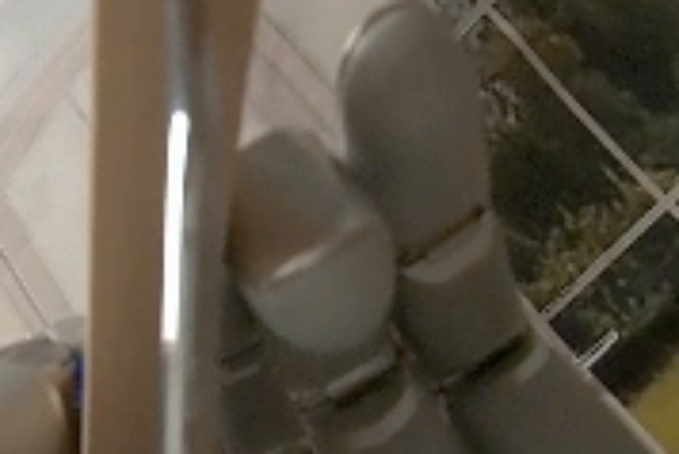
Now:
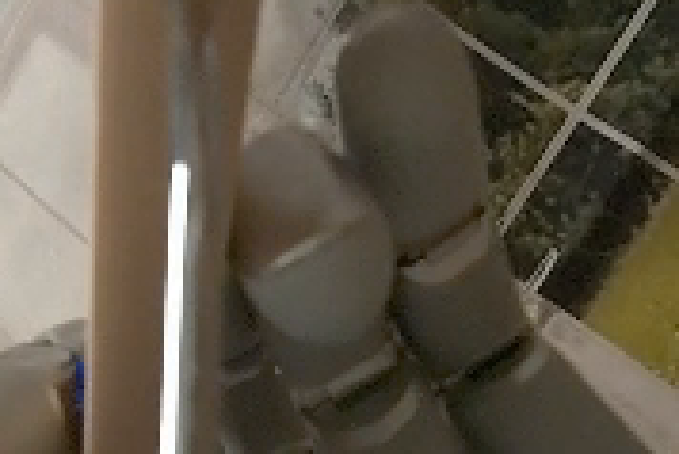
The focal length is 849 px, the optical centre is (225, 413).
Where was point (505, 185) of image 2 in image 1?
[579, 255]
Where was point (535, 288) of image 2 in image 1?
[588, 364]
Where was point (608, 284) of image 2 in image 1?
[661, 378]
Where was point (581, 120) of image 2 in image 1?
[668, 209]
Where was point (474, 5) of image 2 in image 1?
[587, 73]
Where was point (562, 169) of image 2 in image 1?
[639, 254]
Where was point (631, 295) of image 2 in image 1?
out of view
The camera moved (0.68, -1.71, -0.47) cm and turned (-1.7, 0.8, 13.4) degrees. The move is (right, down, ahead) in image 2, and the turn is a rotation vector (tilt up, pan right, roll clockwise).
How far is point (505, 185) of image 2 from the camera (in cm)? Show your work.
In image 1: (579, 255)
Lens distortion: small, but non-square pixels can throw off triangulation
Depth by eye ≈ 43.5 cm
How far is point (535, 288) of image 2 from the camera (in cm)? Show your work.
In image 1: (588, 364)
Lens distortion: small, but non-square pixels can throw off triangulation
Depth by eye ≈ 43.8 cm
